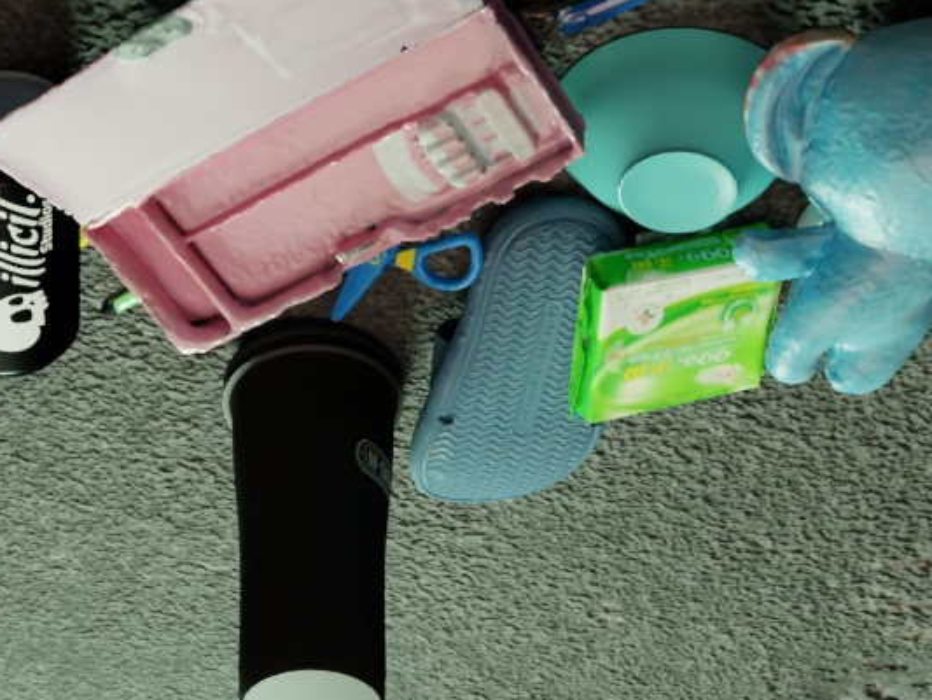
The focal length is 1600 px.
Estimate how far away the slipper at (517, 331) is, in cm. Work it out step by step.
Edge pixels: (577, 197), (486, 501)
Physical size parallel to the image plane ≈ 17.1 cm
Apparent size = √((577 - 486)² + (501 - 197)²) = 317 px
Distance from the camera = focal length × physical size / apparent size = 1600 × 17.1 / 317 = 86.3 cm
